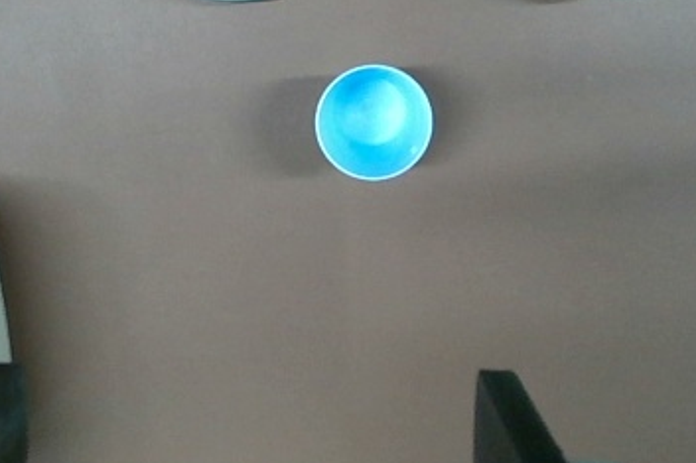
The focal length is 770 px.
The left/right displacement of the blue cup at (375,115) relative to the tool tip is 6.7 cm right.
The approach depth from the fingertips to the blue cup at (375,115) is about 42.3 cm.
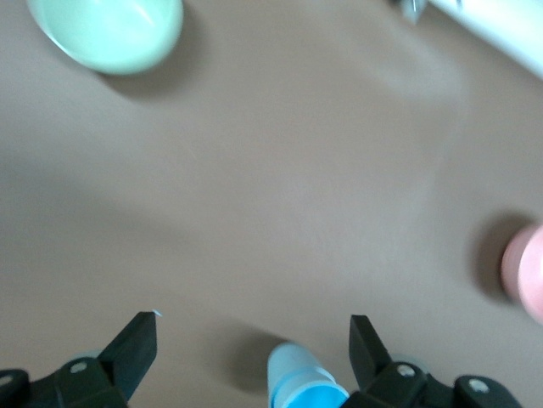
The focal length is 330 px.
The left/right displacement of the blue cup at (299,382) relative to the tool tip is 3.3 cm right.
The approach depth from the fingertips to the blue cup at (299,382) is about 13.2 cm.
